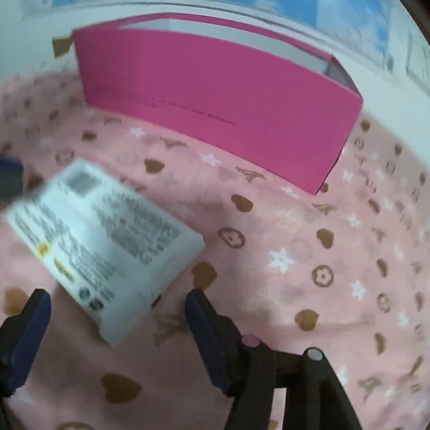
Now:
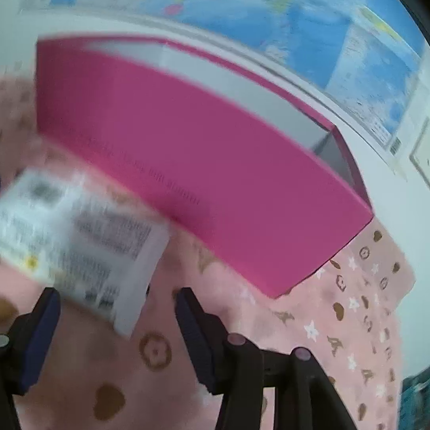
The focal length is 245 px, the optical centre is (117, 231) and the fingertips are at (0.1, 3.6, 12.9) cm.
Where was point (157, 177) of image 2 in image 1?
[197, 113]
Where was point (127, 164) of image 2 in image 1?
[173, 107]
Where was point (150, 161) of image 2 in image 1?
[187, 101]
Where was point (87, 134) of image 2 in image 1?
[133, 94]
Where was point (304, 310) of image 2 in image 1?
[344, 204]
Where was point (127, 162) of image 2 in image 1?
[173, 105]
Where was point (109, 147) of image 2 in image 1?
[152, 99]
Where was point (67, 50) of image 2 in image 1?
[98, 33]
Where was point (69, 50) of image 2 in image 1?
[100, 32]
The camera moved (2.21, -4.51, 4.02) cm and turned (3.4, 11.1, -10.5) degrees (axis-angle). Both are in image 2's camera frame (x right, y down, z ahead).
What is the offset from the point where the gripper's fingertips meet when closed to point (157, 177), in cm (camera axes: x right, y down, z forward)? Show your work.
Same point in image 1: (197, 113)
Lens distortion: too large to triangulate
Estimated depth ≈ 17.4 cm
Right of the camera ≈ 3.0 cm
Down from the camera ≈ -3.9 cm
Offset = (right, down, depth) - fingertips = (3.0, -3.9, 17.4) - (0.1, 3.6, 12.9) = (2.9, -7.5, 4.5) cm
Is that point where the fingertips would close? no
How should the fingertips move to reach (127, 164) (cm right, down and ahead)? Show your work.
Same point in image 1: (173, 107)
Lens distortion: too large to triangulate
Estimated depth ≈ 18.7 cm
Right of the camera ≈ 0.8 cm
Down from the camera ≈ -5.3 cm
Offset = (right, down, depth) - fingertips = (0.8, -5.3, 18.7) - (0.1, 3.6, 12.9) = (0.7, -8.9, 5.8) cm
Is that point where the fingertips would close? no
